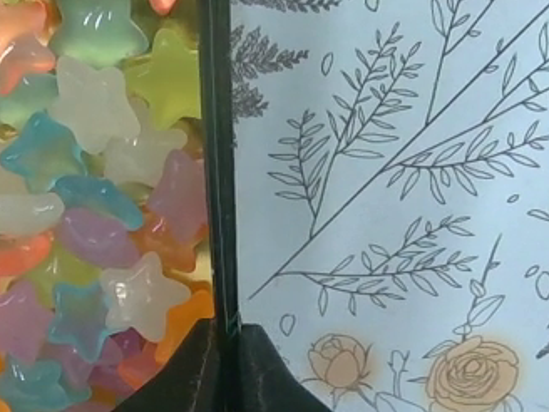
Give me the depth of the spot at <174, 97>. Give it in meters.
approx. 0.133 meters
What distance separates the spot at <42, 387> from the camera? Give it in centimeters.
approx. 14.4 centimeters
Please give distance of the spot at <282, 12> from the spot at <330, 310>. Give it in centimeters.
approx. 7.9 centimeters
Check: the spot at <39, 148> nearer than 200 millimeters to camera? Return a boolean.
true
